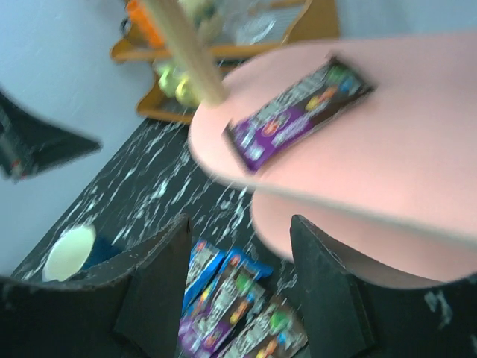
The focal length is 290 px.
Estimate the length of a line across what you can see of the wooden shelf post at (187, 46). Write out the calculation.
True span: about 2.6 cm
Edge pixels: (174, 55), (198, 40)
Apparent span = sqrt((198 - 174)^2 + (55 - 40)^2) = 28 px
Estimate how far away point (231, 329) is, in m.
0.337
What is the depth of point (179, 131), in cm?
66.8
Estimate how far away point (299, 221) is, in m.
0.126
